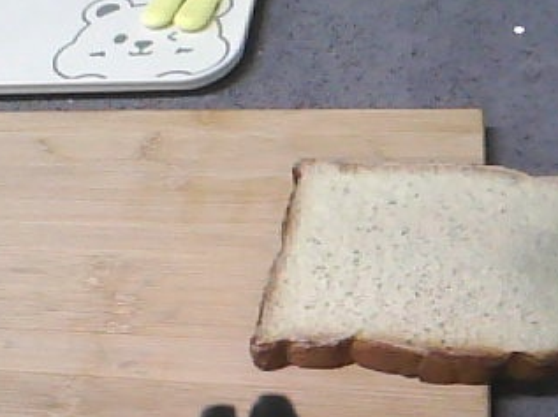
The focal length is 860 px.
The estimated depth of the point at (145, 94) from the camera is 520 mm.
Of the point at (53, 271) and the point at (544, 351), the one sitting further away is the point at (53, 271).
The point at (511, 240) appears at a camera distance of 366 mm.
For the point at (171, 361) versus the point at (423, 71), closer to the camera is the point at (171, 361).
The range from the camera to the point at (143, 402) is 351 mm.
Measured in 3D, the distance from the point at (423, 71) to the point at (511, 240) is 166 mm.
